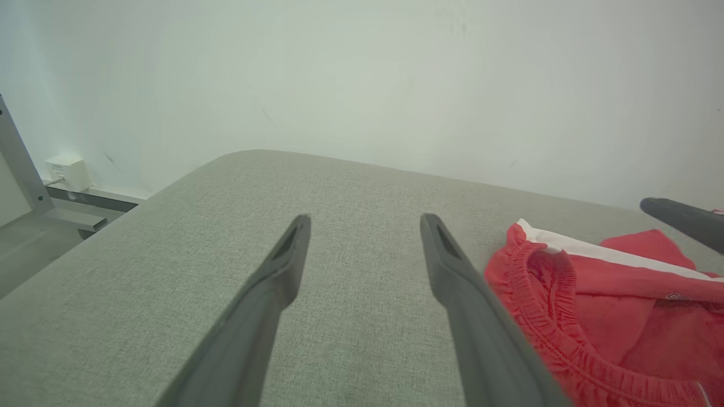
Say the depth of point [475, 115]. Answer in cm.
The depth is 59.0 cm.
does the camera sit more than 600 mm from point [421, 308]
nope
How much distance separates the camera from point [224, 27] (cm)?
Close to 55.6 cm.
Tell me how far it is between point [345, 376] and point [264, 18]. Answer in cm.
It comes to 65.4 cm.
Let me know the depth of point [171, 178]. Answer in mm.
Estimated at 739 mm.
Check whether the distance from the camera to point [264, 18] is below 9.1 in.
nope
